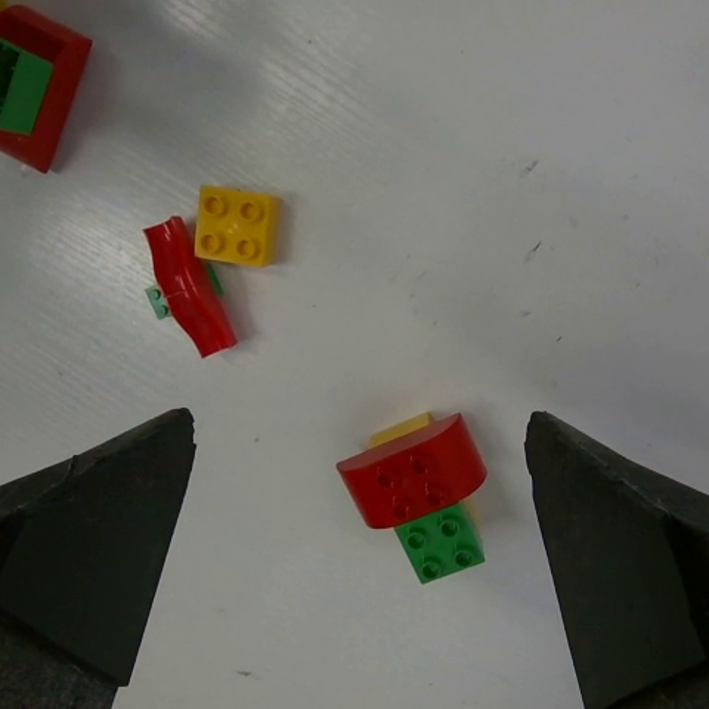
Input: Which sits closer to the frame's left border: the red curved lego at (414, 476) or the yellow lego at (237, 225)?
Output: The yellow lego
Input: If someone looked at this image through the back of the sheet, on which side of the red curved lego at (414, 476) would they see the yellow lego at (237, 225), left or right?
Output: Right
